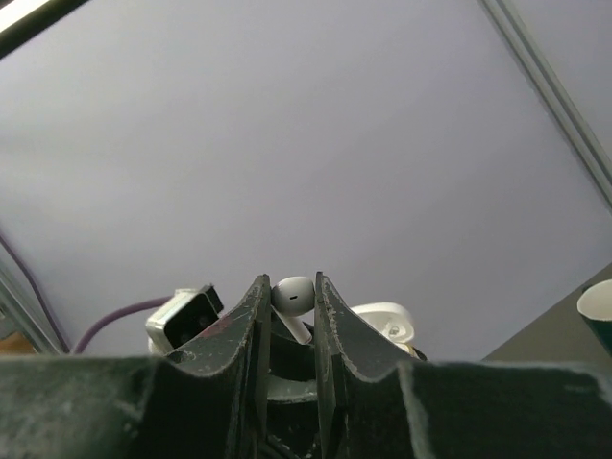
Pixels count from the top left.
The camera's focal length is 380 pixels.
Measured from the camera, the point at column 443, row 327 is 726 mm away.
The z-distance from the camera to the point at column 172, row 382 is 34 mm.
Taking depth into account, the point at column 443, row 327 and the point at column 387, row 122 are 406 mm apart.
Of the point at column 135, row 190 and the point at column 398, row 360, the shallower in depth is the point at column 398, row 360.
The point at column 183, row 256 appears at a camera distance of 686 mm.
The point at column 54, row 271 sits 673 mm from the camera.
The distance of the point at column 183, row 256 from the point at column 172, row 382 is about 687 mm.
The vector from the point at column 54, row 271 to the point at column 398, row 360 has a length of 767 mm.
